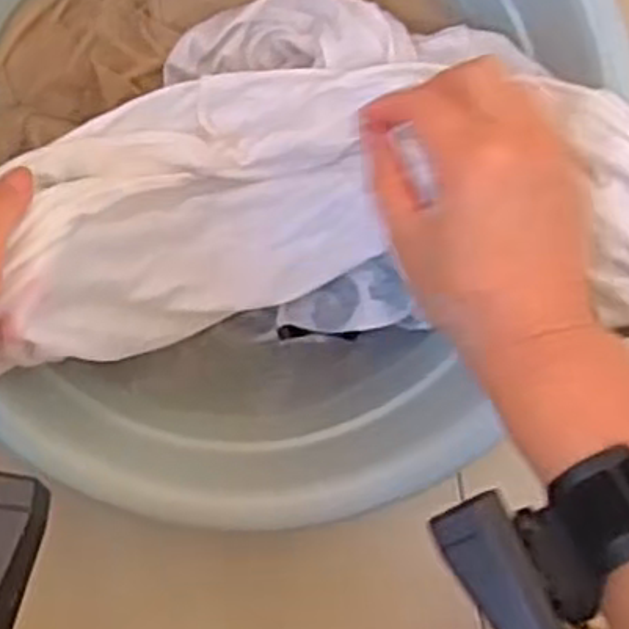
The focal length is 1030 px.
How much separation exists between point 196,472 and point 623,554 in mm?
251

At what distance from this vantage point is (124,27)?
0.55 meters

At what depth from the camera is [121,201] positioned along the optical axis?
492mm

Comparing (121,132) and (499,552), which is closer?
(499,552)

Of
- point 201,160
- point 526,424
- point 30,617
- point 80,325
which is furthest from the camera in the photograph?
point 30,617

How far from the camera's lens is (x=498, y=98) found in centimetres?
42.8

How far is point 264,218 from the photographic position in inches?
21.07

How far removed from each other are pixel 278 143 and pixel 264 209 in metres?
0.04

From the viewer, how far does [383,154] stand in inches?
17.43

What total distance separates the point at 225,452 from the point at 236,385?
0.135 feet

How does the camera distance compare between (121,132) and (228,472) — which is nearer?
(121,132)

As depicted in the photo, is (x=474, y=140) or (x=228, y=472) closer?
(x=474, y=140)

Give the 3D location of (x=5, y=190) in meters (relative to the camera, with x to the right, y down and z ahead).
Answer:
(-0.132, -0.053, 0.427)

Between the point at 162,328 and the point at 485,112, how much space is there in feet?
0.66

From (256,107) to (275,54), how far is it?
0.163 ft

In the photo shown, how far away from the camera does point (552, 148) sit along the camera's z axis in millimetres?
430

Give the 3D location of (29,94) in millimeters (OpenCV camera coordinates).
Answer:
(-159, -122, 555)

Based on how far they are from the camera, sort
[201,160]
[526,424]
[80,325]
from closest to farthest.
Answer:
1. [526,424]
2. [80,325]
3. [201,160]

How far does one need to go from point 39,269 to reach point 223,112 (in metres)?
0.14

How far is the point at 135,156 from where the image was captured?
492 millimetres

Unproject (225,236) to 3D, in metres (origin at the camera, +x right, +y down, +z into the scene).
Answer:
(-0.047, -0.041, 0.534)

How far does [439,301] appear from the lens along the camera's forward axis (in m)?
0.41

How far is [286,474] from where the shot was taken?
0.56m
